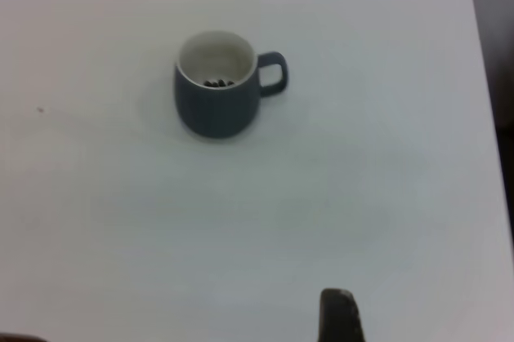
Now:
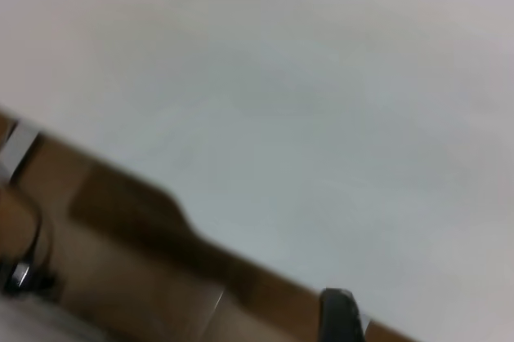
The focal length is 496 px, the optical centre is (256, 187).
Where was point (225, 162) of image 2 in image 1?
[92, 286]
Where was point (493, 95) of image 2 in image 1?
[318, 151]
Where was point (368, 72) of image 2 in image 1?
[207, 161]
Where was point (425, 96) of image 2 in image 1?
[263, 168]
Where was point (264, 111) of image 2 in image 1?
[119, 224]
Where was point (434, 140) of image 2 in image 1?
[283, 204]
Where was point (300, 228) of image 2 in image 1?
[186, 327]
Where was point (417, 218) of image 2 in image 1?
[292, 278]
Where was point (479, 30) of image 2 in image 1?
[289, 102]
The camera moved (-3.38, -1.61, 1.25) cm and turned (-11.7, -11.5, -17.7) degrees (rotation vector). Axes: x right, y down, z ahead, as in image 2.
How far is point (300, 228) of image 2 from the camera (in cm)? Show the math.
Match in image 1: (186, 327)
Lens distortion: small
Corrected for the turn = (186, 327) rotated by (11.7, 11.5, 17.7) degrees = (263, 211)
Parallax in x = 263 - 300 = -37 px
Pixels from centre = 263 - 256 = 7 px
Depth = (focal length * move right - pixels from centre * move ahead) / parallax = (496 * (-3.38) - 7 * 1.25) / (-37) = (-1676.48 - 8.75) / (-37) = -1685.23 / (-37) = 45.5 cm
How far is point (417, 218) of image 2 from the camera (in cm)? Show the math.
Match in image 1: (292, 278)
Lens distortion: small
Corrected for the turn = (292, 278) rotated by (11.7, 11.5, 17.7) degrees = (377, 200)
Parallax in x = 377 - 417 = -40 px
Pixels from centre = 377 - 256 = 121 px
Depth = (focal length * move right - pixels from centre * move ahead) / parallax = (496 * (-3.38) - 121 * 1.25) / (-40) = (-1676.48 - 151.25) / (-40) = -1827.73 / (-40) = 45.7 cm
